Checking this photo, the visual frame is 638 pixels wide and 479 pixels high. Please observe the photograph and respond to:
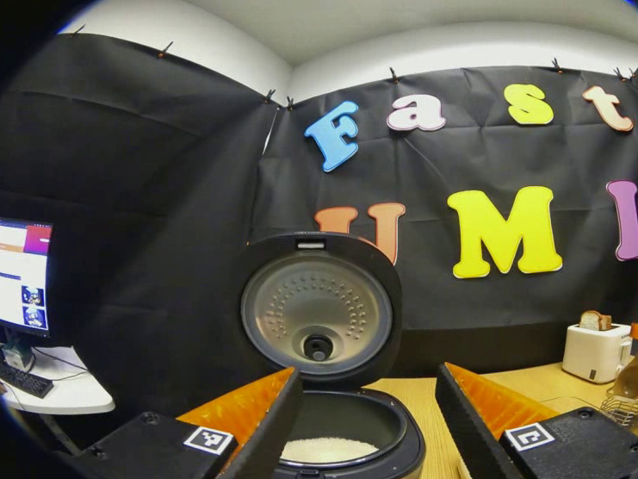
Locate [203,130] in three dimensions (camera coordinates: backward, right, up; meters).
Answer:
(-0.944, -0.479, 0.488)

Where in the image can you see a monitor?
[5,275]

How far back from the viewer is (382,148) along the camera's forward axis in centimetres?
94.3

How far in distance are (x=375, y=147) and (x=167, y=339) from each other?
42.21 inches

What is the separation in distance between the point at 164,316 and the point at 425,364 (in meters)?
0.858

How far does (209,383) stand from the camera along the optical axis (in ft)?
2.711

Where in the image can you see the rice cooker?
(332,459)

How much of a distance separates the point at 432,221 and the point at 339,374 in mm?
612

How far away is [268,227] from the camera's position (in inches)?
42.62

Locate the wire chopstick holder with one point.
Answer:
(623,410)

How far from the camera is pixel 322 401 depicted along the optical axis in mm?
311

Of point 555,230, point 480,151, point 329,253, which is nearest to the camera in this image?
point 329,253

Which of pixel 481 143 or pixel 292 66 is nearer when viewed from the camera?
pixel 481 143

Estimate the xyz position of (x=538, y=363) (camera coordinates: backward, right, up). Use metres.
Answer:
(-0.532, 0.633, -0.420)

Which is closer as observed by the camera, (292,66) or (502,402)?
(502,402)

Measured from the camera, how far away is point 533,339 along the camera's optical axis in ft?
1.787

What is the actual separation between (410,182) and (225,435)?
35.61 inches

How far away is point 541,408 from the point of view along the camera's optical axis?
60 mm

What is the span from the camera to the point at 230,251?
3.389ft

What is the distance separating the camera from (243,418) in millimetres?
89
